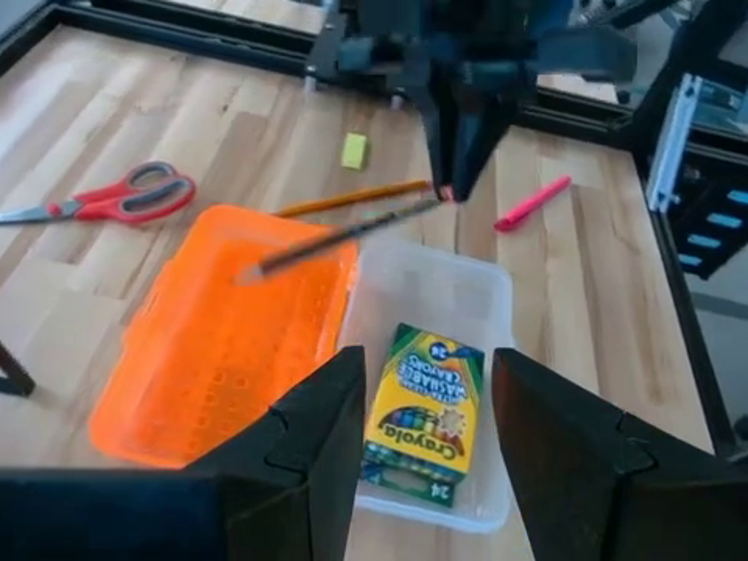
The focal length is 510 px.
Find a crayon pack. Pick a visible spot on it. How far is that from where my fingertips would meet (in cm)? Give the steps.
Where the fingertips would meet: at (437, 373), depth ≈ 11.0 cm
Crayon pack: at (423, 412), depth ≈ 35.1 cm
Ahead = object depth - fingertip depth = 35.1 - 11.0 = 24.1 cm
Right of the fingertips ≈ 1.2 cm
Down from the fingertips ≈ 6.9 cm
Total distance = √(ahead² + right² + down²) = √(24.1² + 1.2² + 6.9²) = 25.1 cm
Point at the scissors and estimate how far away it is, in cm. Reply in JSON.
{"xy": [78, 200], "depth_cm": 44.3}
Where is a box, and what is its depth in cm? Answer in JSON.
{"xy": [438, 314], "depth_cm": 44.5}
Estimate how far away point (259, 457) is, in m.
0.061
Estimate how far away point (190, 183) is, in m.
0.467
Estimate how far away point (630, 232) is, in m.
0.557
